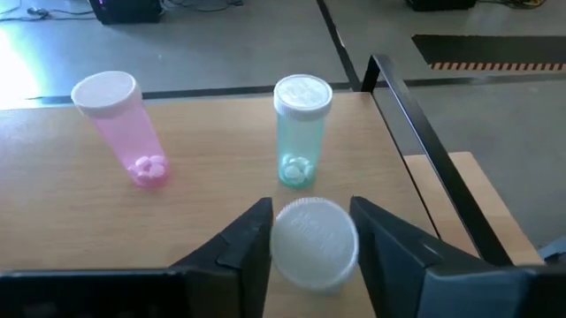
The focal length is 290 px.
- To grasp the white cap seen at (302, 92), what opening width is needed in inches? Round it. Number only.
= 1
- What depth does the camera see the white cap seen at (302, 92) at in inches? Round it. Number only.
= 5
